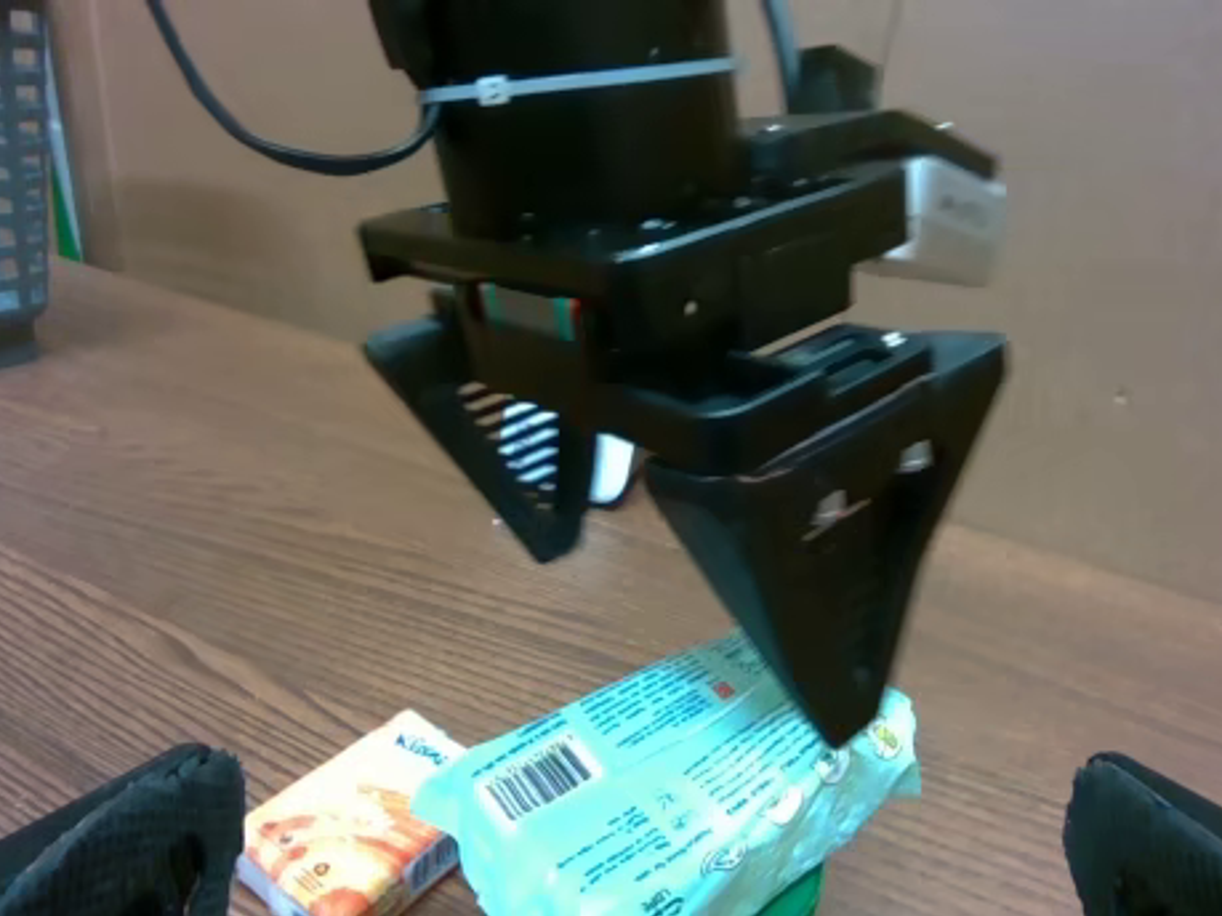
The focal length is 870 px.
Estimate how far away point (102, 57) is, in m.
0.83
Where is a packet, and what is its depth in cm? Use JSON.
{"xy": [342, 861], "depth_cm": 26.9}
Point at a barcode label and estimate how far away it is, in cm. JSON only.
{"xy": [533, 784], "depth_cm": 19.1}
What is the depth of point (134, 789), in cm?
7.9
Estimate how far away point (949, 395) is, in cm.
14.4
